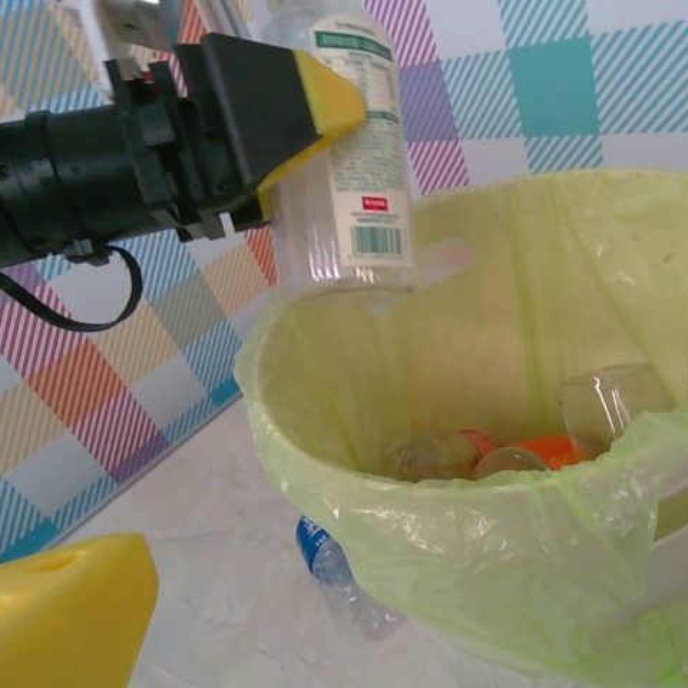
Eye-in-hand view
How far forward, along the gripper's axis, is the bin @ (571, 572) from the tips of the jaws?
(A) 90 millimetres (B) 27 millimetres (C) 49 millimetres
(C) 49 millimetres
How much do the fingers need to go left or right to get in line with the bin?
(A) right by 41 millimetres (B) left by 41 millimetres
(A) right by 41 millimetres
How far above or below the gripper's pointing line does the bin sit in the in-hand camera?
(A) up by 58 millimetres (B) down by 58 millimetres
(B) down by 58 millimetres
